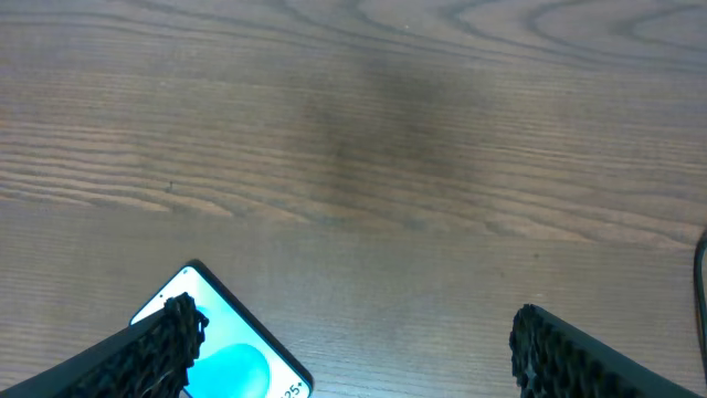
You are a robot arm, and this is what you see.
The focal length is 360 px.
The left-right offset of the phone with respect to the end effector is 3.6 inches to the left.
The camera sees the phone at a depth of 11.8 inches.
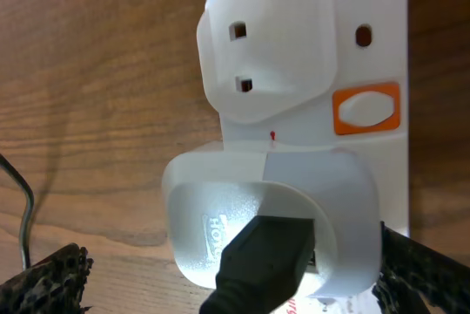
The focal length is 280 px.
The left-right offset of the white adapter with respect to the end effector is 1.1 inches to the right.
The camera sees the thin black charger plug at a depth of 2.3 inches.
